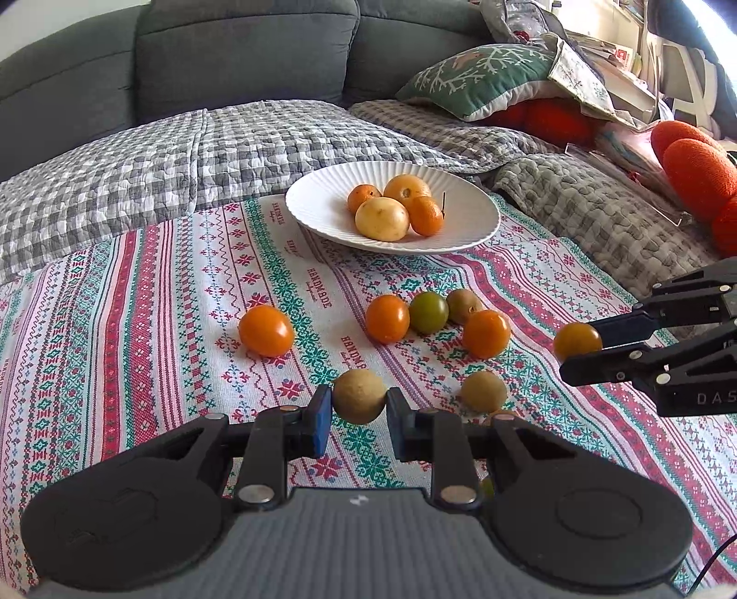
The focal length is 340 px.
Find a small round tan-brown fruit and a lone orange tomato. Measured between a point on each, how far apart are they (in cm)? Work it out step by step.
Small round tan-brown fruit: at (359, 396), depth: about 14.4 cm
Lone orange tomato: at (266, 330), depth: about 21.3 cm
Gap across the image: about 6.4 cm
Depth gap = 21.3 - 14.4 = 6.9 cm
Straight-line distance = sqrt(gap across the image^2 + depth gap^2) = sqrt(6.4^2 + 6.9^2) = 9.4 cm
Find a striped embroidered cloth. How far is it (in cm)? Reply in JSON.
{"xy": [137, 322], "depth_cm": 23.1}
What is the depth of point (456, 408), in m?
0.20
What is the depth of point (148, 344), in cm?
21.5
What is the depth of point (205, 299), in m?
0.25
